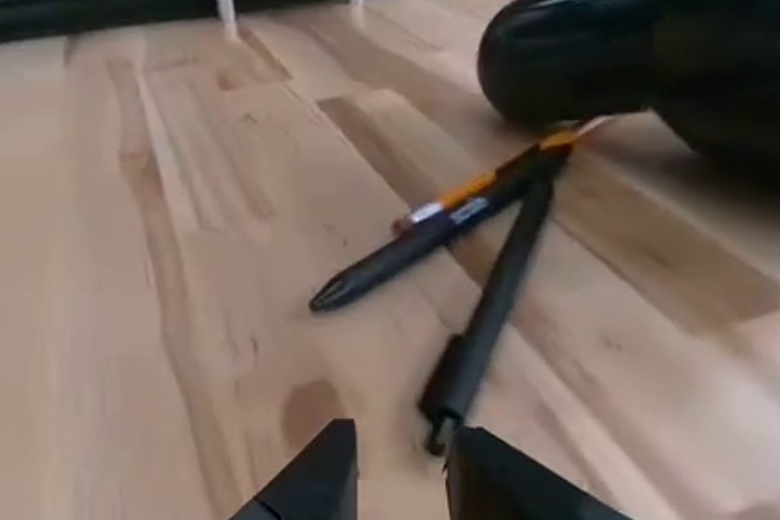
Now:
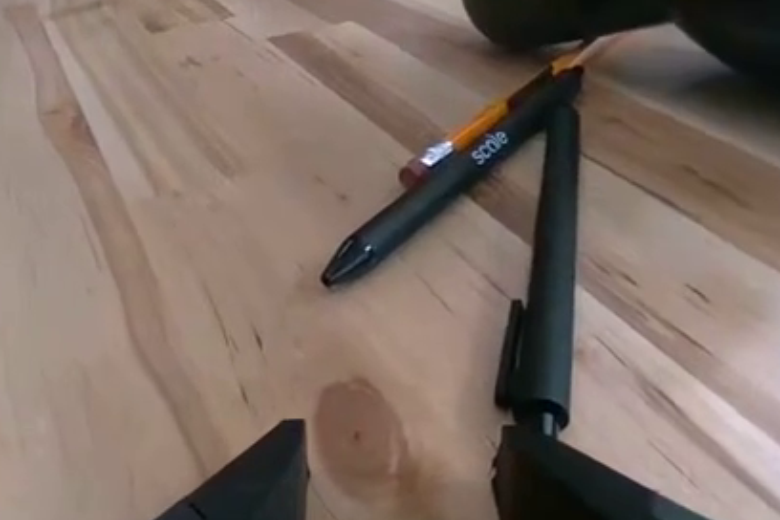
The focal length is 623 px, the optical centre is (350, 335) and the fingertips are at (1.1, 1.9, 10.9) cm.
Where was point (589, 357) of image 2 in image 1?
[505, 384]
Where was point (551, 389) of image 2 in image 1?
[456, 400]
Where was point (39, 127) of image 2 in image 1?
[119, 167]
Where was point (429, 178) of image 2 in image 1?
[412, 233]
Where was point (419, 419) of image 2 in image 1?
[363, 418]
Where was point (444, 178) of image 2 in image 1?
[425, 233]
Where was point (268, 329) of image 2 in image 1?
[264, 341]
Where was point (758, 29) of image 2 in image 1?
[716, 125]
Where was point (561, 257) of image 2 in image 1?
[499, 303]
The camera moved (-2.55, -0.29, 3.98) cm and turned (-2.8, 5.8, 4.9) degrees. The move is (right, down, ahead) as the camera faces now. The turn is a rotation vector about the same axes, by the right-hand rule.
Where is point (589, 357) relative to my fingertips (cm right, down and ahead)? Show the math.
Same point in image 1: (505, 384)
Lens distortion: small
Corrected for the turn = (505, 384) rotated by (2.8, -5.8, -4.9) degrees = (441, 342)
Disparity in x = 441 - 589 = -148 px
Pixels from centre = 441 - 350 = 91 px
Depth = (focal length * move right - pixels from centre * move ahead) / disparity = (623 * (-2.55) - 91 * 3.98) / (-148) = (-1588.65 - 362.18) / (-148) = -1950.83 / (-148) = 13.2 cm
Right of the camera = (x - centre x) * depth / focal length = (589 - 350) * 13.2 / 623 = 5.1 cm
Down from the camera = (y - centre y) * depth / focal length = (357 - 335) * 13.2 / 623 = 0.5 cm
Offset = (right, down, depth) - fingertips = (5.1, 0.5, 13.2) - (1.1, 1.9, 10.9) = (4.0, -1.4, 2.3) cm
Would the fingertips close on that exact spot? no
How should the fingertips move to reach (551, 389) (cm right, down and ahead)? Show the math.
Same point in image 1: (456, 400)
Lens distortion: small
Corrected for the turn = (456, 400) rotated by (2.8, -5.8, -4.9) degrees = (396, 362)
Disparity in x = 396 - 551 = -155 px
Pixels from centre = 396 - 350 = 46 px
Depth = (focal length * move right - pixels from centre * move ahead) / disparity = (623 * (-2.55) - 46 * 3.98) / (-155) = (-1588.65 - 183.08) / (-155) = -1771.73 / (-155) = 11.4 cm
Right of the camera = (x - centre x) * depth / focal length = (551 - 350) * 11.4 / 623 = 3.7 cm
Down from the camera = (y - centre y) * depth / focal length = (389 - 335) * 11.4 / 623 = 1.0 cm
Offset = (right, down, depth) - fingertips = (3.7, 1.0, 11.4) - (1.1, 1.9, 10.9) = (2.6, -0.9, 0.5) cm
Would the fingertips close on that exact spot? maybe
